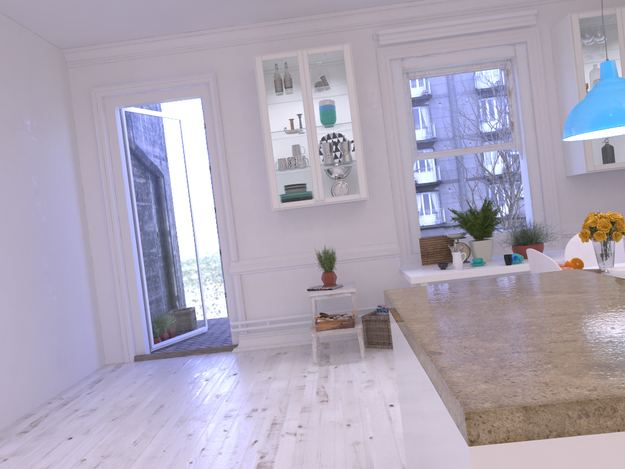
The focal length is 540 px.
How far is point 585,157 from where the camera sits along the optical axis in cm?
447

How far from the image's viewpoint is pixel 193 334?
19.4 ft

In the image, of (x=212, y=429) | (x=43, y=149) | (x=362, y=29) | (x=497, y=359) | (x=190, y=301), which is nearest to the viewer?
(x=497, y=359)

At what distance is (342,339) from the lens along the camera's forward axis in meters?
4.90

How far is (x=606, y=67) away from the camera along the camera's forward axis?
3.08m

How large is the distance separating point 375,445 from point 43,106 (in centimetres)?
380

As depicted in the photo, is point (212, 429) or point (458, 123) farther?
point (458, 123)

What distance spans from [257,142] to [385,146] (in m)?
1.16

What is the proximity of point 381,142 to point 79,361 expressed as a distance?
3249mm

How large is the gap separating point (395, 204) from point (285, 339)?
1593 mm

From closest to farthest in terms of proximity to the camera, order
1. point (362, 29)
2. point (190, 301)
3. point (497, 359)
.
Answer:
point (497, 359), point (362, 29), point (190, 301)

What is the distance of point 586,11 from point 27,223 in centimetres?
500

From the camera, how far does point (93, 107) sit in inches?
196

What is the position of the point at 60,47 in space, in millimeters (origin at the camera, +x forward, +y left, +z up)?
(4884, 2272, 1688)

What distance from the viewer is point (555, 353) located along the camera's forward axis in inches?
35.2

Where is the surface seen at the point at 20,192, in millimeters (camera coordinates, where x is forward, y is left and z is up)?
(4027, 2173, 311)

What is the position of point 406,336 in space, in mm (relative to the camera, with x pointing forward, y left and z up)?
(1289, -223, -244)

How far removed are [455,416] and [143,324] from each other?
4788 millimetres

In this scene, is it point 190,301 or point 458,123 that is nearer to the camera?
point 458,123

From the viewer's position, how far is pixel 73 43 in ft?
15.9

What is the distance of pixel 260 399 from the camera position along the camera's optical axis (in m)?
3.50

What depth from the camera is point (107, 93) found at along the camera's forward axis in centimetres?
499

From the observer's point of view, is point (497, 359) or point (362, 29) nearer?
point (497, 359)
